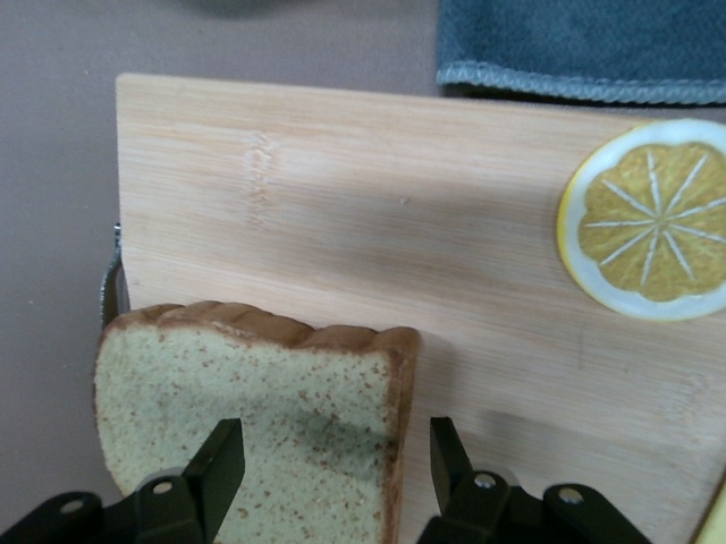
Query: What distance is the spot at pixel (356, 197) from the camera at? Answer in centimeters.
Result: Around 15.8 cm.
Query: what depth is the spot at pixel (618, 59) at
Answer in centimeters.
Result: 13.0 cm or so.
Query: I'd like the distance from the camera to the spot at pixel (318, 479). Answer in centimeters.
Result: Maybe 16.7 cm.
Query: From the camera, how far is the spot at pixel (685, 219)? Answer in centimeters.
Result: Estimated at 12.5 cm.
Query: Estimate the camera's range to the spot at pixel (634, 314). Answer in centimeters.
Result: About 13.6 cm.
Query: Depth of the spot at pixel (53, 173) from the viewer? Answer in centimeters.
Result: 21.3 cm, roughly.
Query: Find the distance between the spot at pixel (599, 41) and the spot at pixel (318, 479). Answer in centimeters.
Result: About 17.7 cm.
